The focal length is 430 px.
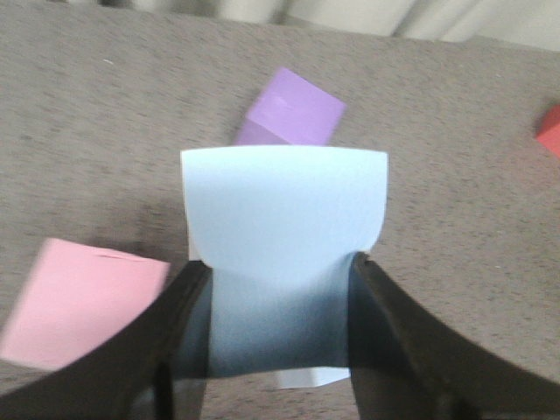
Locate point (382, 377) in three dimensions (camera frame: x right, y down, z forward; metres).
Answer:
(0.021, 0.038, 0.088)

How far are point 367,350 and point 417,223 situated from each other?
30.1 cm

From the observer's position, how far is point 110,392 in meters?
0.062

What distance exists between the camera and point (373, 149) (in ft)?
1.317

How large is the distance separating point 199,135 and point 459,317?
0.259 meters

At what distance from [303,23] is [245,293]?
404 mm

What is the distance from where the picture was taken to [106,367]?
6.8 centimetres

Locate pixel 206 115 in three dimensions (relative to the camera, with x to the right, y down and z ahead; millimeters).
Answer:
(-62, -63, 358)

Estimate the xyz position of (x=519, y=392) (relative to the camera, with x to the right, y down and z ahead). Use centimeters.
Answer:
(3.4, 2.8, 6.1)

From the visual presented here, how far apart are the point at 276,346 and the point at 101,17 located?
1.141 ft

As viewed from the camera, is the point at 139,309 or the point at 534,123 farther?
the point at 534,123

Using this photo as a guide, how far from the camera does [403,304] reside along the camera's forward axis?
3.64 inches

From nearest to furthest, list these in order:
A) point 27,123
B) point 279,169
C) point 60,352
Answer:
1. point 279,169
2. point 60,352
3. point 27,123

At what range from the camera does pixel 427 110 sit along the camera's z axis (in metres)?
0.448

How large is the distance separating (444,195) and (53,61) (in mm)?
353

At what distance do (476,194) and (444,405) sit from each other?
0.394 m

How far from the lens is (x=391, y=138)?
0.415 meters

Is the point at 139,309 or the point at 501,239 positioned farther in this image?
the point at 501,239

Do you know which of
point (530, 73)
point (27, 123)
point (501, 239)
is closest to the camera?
point (27, 123)

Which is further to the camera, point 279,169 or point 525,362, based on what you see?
point 525,362

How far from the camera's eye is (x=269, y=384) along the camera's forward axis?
28.5 cm

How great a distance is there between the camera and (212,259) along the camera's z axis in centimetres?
11.3

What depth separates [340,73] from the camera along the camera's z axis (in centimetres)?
43.0
